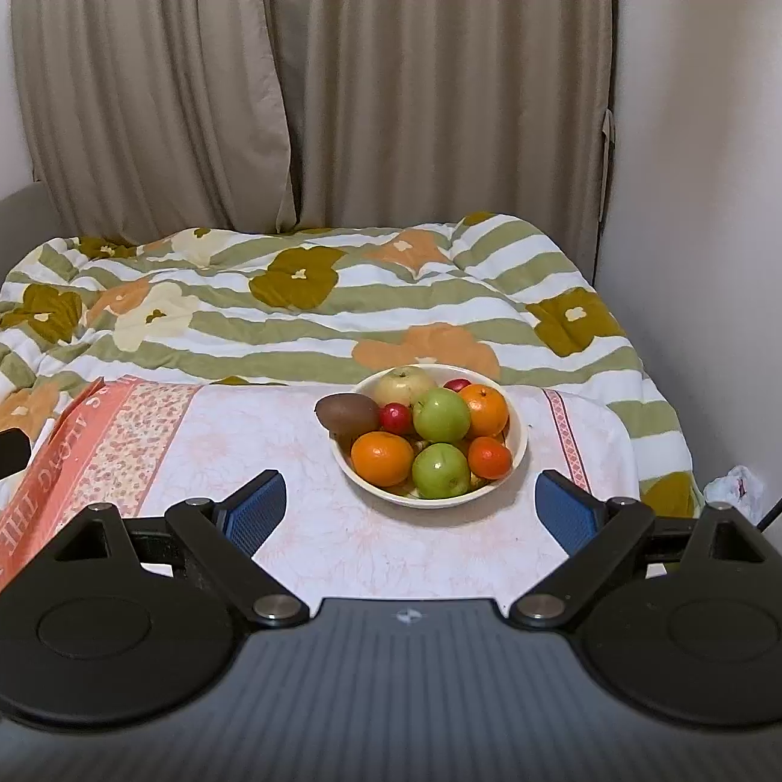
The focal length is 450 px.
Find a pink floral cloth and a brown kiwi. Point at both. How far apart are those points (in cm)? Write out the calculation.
Pink floral cloth: at (292, 456), depth ≈ 46.0 cm
Brown kiwi: at (346, 412), depth ≈ 42.4 cm
Difference across the image ≈ 8.2 cm
Depth difference = 46.0 - 42.4 = 3.6 cm
Total distance = √(difference across the image² + depth difference²) = √(8.2² + 3.6²) = 9.0 cm
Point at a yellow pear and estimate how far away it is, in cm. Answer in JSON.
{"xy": [402, 385], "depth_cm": 45.0}
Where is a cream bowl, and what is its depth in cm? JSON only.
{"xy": [514, 462], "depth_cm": 41.0}
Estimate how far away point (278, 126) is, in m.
1.105
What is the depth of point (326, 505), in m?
0.412
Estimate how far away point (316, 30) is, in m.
1.006
